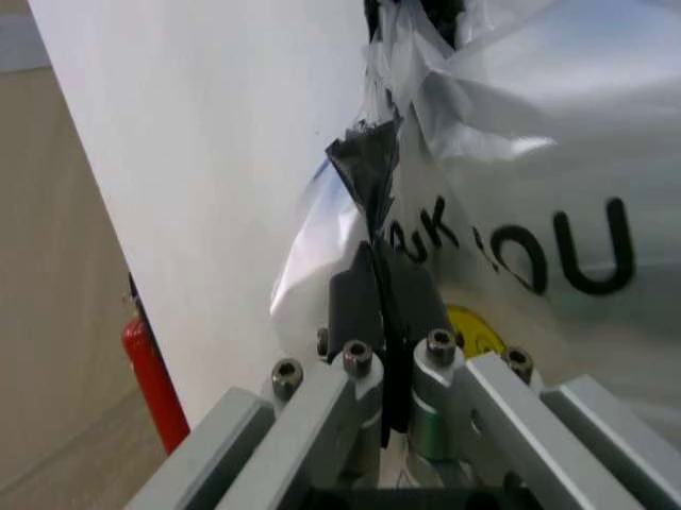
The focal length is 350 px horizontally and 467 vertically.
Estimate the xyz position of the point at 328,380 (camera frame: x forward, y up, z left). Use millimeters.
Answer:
(79, -21, 2)

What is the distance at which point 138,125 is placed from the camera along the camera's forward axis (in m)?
0.55

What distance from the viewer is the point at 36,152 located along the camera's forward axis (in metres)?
1.73

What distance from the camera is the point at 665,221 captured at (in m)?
0.15

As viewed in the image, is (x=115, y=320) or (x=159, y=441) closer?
(x=159, y=441)

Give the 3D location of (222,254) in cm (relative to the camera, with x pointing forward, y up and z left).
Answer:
(50.3, 0.5, 16.5)

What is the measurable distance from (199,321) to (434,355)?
0.60m

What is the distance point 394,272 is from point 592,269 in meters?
0.12

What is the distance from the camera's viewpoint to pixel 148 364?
84.7 cm

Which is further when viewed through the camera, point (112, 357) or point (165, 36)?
point (112, 357)

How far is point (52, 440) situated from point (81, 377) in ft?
0.81

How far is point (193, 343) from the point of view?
0.67 meters

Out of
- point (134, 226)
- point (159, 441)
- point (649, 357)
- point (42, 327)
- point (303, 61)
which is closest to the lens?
point (649, 357)

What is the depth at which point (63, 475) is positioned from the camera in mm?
1467

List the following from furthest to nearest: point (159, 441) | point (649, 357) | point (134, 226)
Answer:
point (159, 441) > point (134, 226) > point (649, 357)

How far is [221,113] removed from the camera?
41.1cm

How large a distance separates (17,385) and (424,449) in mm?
2268

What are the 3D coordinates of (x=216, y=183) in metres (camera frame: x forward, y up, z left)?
(0.461, 0.076, 0.160)

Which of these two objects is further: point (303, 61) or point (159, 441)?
point (159, 441)

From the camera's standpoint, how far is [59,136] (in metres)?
1.79

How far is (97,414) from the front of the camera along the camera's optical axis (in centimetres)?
188.1

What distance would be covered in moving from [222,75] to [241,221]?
0.437ft

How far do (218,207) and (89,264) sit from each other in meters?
1.85
